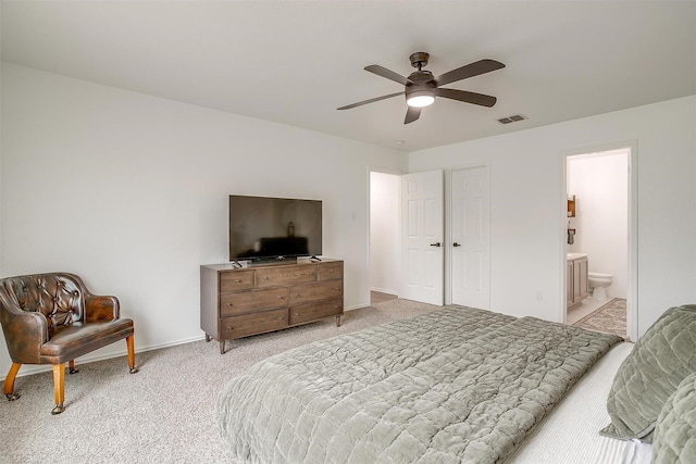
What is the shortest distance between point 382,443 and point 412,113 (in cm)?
258

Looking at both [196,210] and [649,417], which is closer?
[649,417]

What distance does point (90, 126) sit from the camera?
314 cm

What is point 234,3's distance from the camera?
6.59 ft

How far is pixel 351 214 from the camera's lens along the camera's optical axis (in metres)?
5.17

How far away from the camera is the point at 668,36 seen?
7.59 ft

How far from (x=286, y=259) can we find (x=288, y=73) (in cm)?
215

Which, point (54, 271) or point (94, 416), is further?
point (54, 271)

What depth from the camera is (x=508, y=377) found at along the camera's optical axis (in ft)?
4.65

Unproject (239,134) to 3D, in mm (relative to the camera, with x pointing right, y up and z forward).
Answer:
(-1295, 1171, 4055)

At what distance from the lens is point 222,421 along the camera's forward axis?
5.38 ft

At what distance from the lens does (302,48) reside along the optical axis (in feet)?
8.16

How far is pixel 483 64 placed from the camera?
7.02 ft

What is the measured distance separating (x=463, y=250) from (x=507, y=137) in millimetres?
1771

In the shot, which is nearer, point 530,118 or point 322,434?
point 322,434

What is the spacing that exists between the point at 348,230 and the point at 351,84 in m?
2.43

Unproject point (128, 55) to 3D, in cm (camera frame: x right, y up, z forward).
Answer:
(-170, 136, 262)

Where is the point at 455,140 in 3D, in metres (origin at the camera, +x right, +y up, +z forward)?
(1.64, 1.40, 5.18)

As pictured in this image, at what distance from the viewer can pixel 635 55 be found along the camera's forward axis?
2.58m

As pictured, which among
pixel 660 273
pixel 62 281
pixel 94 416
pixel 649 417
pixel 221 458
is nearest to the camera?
pixel 649 417

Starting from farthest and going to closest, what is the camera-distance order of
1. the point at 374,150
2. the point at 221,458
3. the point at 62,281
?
the point at 374,150 > the point at 62,281 > the point at 221,458

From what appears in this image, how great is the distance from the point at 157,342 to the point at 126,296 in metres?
0.58

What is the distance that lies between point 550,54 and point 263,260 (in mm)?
3356
